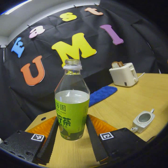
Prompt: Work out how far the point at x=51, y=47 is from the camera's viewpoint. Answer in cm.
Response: about 56.2cm

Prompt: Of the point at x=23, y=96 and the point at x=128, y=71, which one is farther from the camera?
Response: the point at x=23, y=96

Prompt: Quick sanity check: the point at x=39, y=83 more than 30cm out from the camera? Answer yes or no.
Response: yes

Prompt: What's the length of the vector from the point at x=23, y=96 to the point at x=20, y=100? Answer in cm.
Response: about 6.6cm

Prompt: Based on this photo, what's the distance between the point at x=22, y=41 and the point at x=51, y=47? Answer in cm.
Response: about 56.0cm

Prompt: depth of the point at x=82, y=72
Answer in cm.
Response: about 57.6cm

